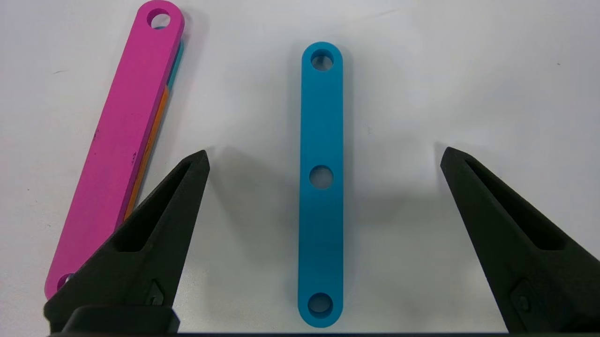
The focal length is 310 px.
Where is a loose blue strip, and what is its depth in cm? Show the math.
Location: (321, 224)
Edge pixels: (299, 184), (343, 184)
Size in the image = 343 - 299 = 44 px
True size ≈ 1.8 cm
Distance = focal length · true size / size in the image = 310 · 1.8 / 44 = 12.7 cm
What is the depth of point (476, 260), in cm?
13.3
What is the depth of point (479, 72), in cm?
14.7
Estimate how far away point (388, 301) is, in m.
0.130
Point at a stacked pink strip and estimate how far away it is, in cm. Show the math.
Location: (121, 144)
Edge pixels: (91, 144), (141, 160)
Size in the image = √((141 - 91)² + (160 - 144)²) = 52 px
True size ≈ 2.2 cm
Distance = focal length · true size / size in the image = 310 · 2.2 / 52 = 13.1 cm
